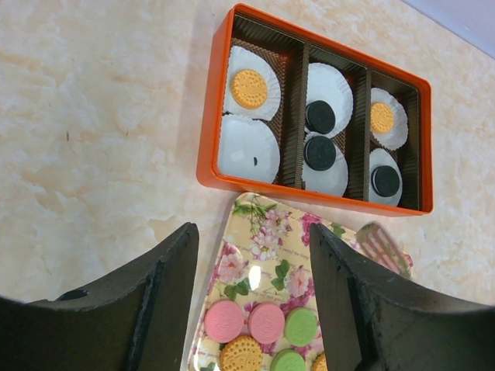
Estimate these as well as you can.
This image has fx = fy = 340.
jaw tip to the orange box at x=289, y=46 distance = 344 mm
the pink cookie at x=267, y=316 forward separation from the fingertips along the gripper's pointing direction = 52 mm
the orange cookie at x=248, y=81 distance from fingertips = 301 mm
L/R of the floral tray at x=262, y=269 w.r.t. gripper = Right
the green cookie at x=301, y=320 approach depth from the gripper tips = 55 mm
forward distance from the gripper tips along the gripper's pointing direction to the floral tray at x=262, y=269 = 99 mm
the green cookie at x=301, y=320 offset from gripper (L/R) = 58 mm right
